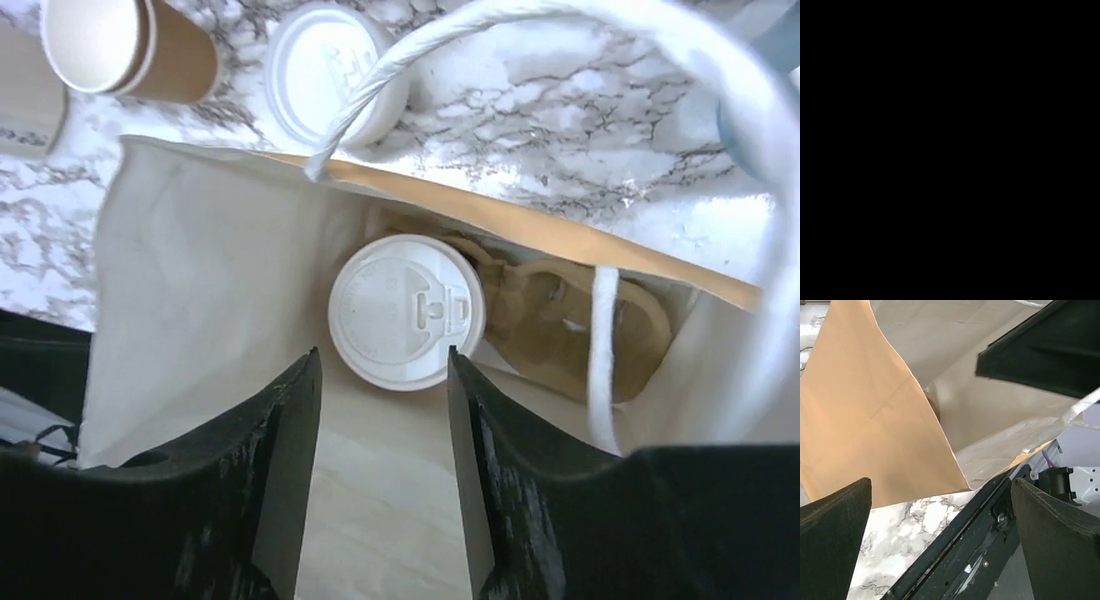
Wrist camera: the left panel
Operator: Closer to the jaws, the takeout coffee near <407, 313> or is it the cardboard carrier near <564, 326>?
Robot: takeout coffee
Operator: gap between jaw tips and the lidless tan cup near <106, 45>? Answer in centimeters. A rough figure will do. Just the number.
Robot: 34
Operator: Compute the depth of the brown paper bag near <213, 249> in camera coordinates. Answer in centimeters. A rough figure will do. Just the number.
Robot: 20
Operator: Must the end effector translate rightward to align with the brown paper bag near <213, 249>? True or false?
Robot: false
